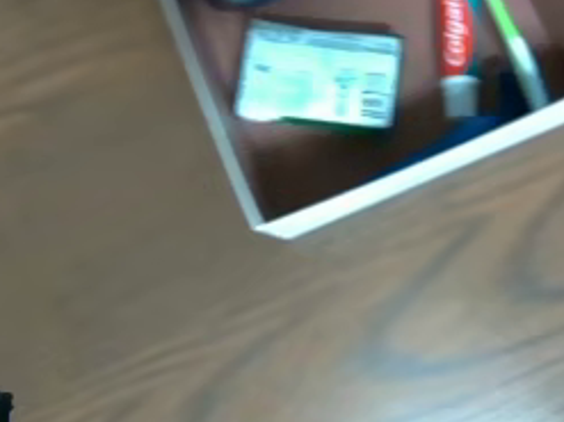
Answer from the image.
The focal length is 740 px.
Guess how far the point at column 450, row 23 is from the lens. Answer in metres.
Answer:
Approximately 0.409 m.
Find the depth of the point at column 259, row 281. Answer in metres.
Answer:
Approximately 0.435 m.
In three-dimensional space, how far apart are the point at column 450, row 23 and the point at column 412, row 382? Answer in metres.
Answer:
Approximately 0.203 m.
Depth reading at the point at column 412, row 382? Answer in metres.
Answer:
Approximately 0.416 m.
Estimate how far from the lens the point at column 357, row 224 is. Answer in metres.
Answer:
Approximately 0.428 m.
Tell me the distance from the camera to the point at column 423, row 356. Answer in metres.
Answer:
Approximately 0.416 m.
